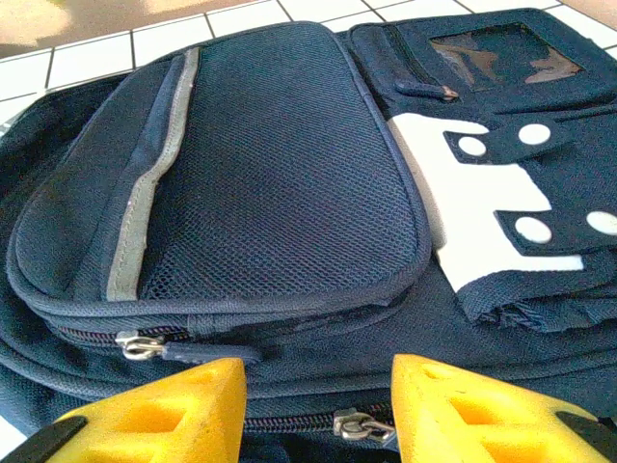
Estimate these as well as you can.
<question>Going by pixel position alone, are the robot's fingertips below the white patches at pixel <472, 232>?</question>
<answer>Yes</answer>
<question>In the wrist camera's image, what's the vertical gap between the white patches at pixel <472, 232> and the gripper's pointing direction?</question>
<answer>Up: 0.002 m</answer>
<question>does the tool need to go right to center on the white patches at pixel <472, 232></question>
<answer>Yes</answer>
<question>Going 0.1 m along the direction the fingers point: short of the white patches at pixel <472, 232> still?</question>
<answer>No</answer>
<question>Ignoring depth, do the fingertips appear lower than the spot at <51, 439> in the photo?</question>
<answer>No</answer>
